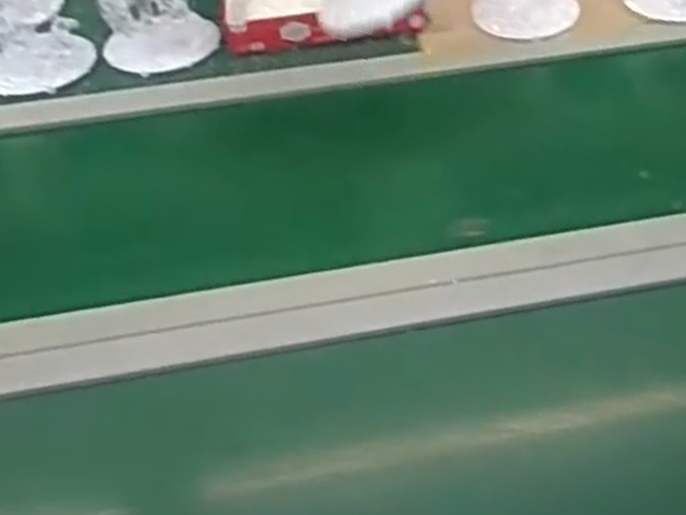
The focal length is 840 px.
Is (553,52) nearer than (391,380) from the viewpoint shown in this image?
No

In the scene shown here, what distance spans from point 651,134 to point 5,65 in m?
0.74

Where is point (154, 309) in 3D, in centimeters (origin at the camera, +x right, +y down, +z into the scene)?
(-16.2, 4.9, 79.9)

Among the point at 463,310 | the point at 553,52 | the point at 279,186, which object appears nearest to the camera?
the point at 463,310

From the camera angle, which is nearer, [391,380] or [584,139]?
[391,380]

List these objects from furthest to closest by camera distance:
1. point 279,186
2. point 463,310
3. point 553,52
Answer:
point 553,52 > point 279,186 > point 463,310

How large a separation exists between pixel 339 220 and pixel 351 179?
0.04 meters

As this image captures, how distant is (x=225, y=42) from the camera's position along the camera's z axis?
109.5 cm

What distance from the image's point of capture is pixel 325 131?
844 mm

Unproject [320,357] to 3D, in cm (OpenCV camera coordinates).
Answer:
(-1.8, 9.3, 78.8)

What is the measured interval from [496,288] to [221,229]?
264mm

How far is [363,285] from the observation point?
30.63 inches

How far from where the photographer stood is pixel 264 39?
1080 mm

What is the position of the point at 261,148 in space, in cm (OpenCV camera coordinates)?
(-7.0, -9.8, 84.4)

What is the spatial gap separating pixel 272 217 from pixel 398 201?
0.400 ft

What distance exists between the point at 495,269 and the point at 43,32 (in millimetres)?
670

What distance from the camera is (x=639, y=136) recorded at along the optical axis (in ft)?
2.90

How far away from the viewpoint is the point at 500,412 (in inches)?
30.48

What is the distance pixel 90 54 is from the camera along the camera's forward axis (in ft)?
3.69

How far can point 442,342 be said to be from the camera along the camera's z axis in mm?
771

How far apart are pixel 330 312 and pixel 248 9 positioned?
1.602ft

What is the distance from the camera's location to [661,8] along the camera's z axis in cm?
104.6

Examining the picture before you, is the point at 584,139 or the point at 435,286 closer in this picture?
the point at 435,286
